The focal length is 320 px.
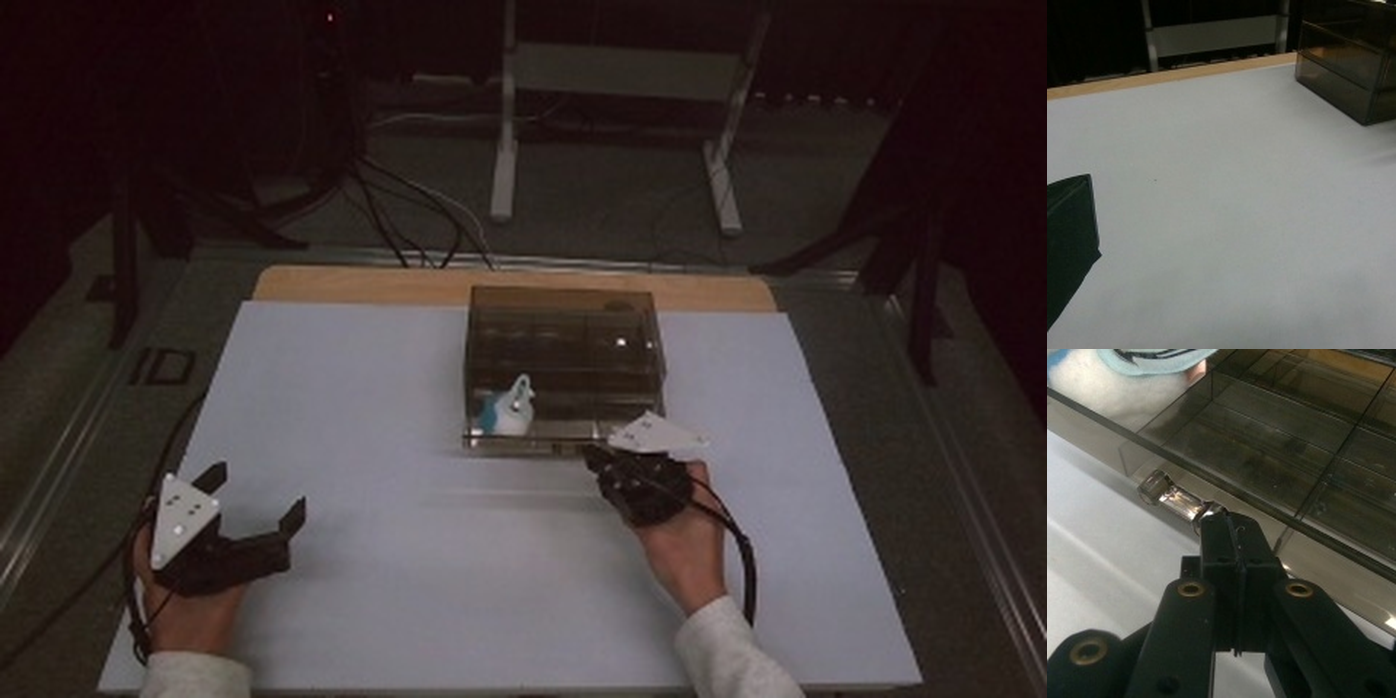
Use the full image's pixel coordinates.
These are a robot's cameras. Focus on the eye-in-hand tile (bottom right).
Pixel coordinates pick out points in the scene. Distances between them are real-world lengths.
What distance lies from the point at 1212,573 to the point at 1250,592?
1.1cm

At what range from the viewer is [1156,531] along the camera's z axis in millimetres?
199

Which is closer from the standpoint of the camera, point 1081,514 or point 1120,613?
point 1120,613

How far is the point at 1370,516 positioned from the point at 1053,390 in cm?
17.7

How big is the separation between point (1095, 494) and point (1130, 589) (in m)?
0.08

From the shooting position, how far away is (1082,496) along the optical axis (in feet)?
0.69

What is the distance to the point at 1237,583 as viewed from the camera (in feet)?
0.26

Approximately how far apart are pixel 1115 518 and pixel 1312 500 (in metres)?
0.13

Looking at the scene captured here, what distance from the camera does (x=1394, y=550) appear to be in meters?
0.19

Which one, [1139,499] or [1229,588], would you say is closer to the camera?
[1229,588]

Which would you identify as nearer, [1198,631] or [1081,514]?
[1198,631]

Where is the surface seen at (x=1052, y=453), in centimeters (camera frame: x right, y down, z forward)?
(-13.1, -5.4, 23.3)

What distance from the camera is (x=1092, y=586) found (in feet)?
0.57

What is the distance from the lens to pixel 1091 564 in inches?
7.12

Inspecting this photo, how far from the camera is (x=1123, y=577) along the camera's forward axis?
0.584ft

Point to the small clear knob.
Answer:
(1174, 498)

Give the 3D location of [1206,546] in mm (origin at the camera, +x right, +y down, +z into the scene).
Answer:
(-4, 6, 85)

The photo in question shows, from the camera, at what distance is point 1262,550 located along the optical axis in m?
0.08
